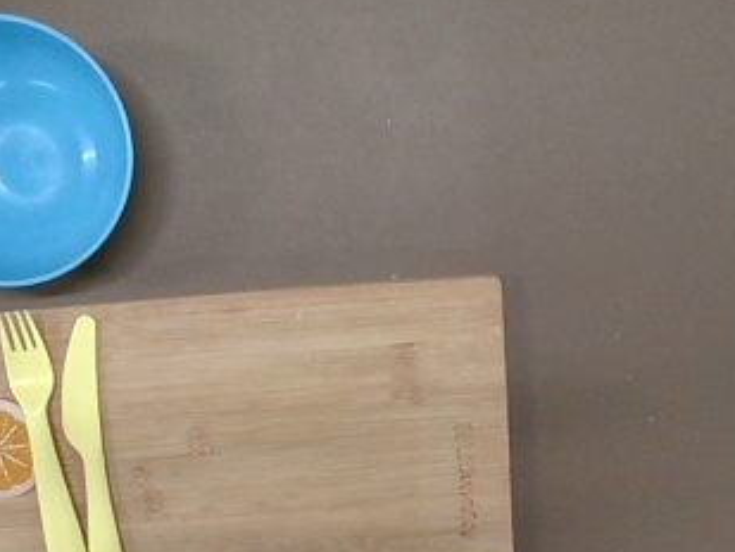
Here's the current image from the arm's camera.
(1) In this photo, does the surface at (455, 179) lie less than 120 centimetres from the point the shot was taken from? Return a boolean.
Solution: true
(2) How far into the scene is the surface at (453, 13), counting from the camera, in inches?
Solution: about 21.1 inches
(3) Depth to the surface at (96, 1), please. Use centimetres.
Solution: about 52.6 centimetres
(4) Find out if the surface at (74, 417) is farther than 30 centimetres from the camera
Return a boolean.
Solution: true
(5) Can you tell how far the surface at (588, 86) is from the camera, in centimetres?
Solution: about 54.0 centimetres
